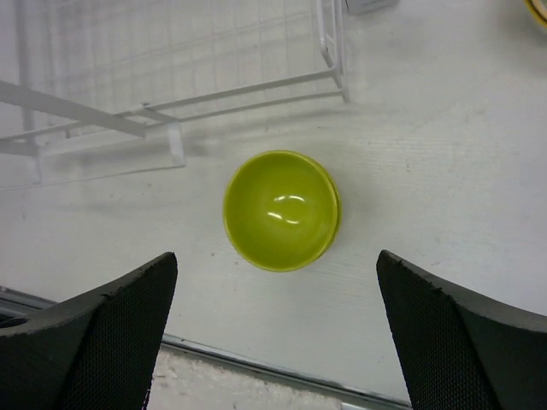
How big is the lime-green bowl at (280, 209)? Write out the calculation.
True size ≈ 11.1 cm
Edges: (282, 150), (282, 271)
Size in pixels = 271 - 150 = 121 px
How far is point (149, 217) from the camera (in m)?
0.430
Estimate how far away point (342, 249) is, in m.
0.357
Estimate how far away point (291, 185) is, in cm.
34.1
